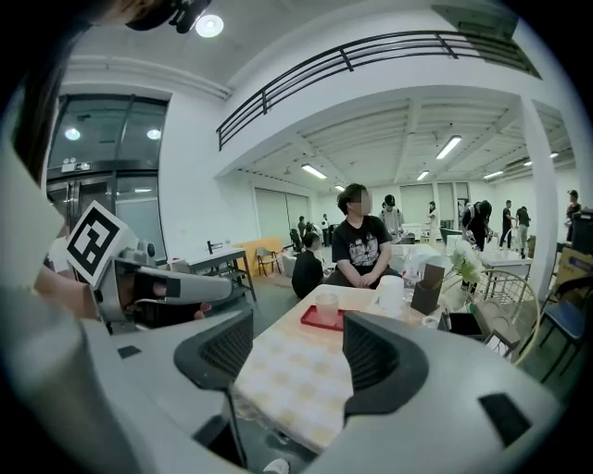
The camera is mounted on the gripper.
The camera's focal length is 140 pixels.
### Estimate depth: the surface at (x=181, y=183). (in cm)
214.0 centimetres

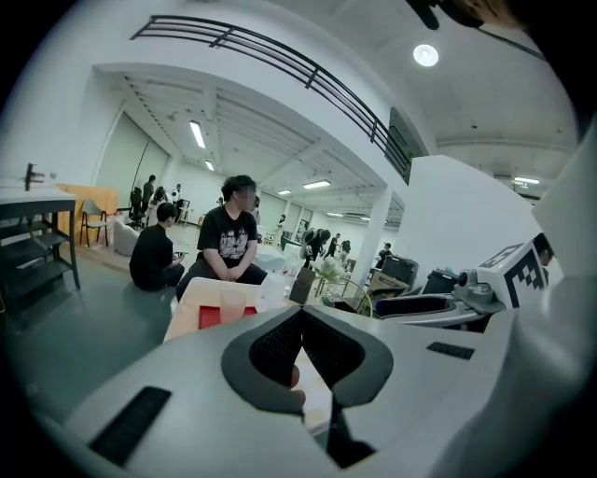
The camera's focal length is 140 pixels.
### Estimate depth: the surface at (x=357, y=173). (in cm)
294.8 centimetres

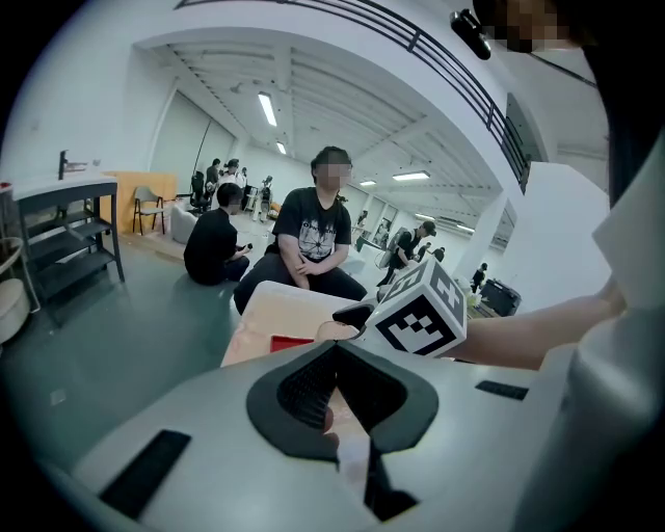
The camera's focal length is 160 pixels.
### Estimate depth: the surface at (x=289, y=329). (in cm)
33.3 centimetres

